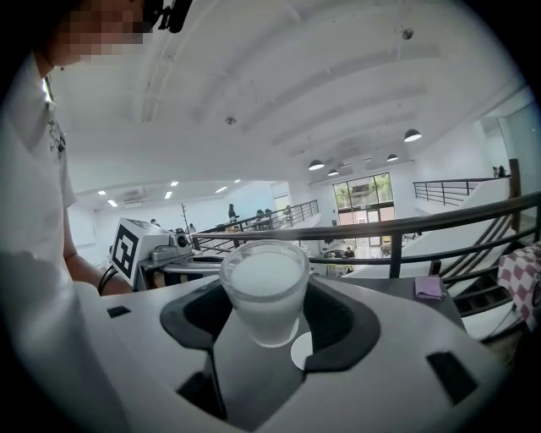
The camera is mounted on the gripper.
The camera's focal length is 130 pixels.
Camera distance of the point at (187, 139) in m?
=> Approx. 2.48 m.
Which is further into the scene, the point at (297, 150) or the point at (243, 161)?
=> The point at (297, 150).
Work out whether the point at (289, 161) or the point at (179, 167) is the more distant one.
=> The point at (289, 161).
Could you estimate how far the point at (321, 120) is from the camera in m?
=> Approx. 3.50 m.
Depth estimate for the point at (370, 282), please. Measure in m.
=> Approx. 0.52 m.
Quick check: how far is the point at (370, 282) from the point at (297, 150) in m?
=> Approx. 5.81 m.
Between the point at (187, 139) and the point at (289, 161), what's the distance in m?
=> Approx. 4.46 m.
